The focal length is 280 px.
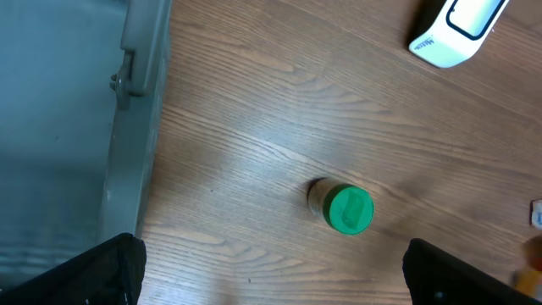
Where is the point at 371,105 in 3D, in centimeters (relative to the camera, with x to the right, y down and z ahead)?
(16.4, -7.9, 45.6)

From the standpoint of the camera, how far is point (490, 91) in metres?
0.507

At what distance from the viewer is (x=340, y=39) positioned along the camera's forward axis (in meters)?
0.439

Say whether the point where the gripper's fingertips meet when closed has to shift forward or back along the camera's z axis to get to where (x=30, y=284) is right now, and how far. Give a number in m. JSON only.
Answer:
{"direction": "back", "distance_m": 0.035}

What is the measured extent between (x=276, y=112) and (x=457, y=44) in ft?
0.972

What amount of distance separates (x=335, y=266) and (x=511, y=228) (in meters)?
0.375

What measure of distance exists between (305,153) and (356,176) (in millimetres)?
99

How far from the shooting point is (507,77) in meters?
0.514

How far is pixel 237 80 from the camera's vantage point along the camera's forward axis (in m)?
0.408

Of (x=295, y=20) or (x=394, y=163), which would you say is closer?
(x=295, y=20)

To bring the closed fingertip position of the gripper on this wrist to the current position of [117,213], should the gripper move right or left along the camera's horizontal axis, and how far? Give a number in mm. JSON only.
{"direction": "left", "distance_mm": 73}

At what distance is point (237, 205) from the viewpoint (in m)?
0.417

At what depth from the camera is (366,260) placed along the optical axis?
0.469 metres

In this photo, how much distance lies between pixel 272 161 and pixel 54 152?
0.959 ft

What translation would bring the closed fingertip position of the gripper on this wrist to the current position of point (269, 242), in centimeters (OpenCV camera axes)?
(-0.3, 10.6, 33.6)

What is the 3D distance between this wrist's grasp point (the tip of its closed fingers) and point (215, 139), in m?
0.325

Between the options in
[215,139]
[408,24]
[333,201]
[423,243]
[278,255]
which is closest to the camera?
[423,243]

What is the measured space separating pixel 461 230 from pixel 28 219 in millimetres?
688

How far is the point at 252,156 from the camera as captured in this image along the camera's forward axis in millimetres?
418

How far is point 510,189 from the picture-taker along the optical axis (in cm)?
52.8

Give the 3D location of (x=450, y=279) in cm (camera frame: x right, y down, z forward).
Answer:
(4.7, 3.3, 7.2)

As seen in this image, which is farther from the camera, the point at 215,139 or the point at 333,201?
the point at 215,139

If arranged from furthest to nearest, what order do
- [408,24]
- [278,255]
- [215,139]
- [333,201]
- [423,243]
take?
[408,24]
[278,255]
[215,139]
[333,201]
[423,243]

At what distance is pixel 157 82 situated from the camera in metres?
0.134

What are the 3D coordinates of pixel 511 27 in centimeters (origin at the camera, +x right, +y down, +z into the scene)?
(44.8, -23.5, 51.0)

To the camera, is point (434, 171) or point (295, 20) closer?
point (295, 20)

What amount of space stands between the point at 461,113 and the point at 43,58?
656mm
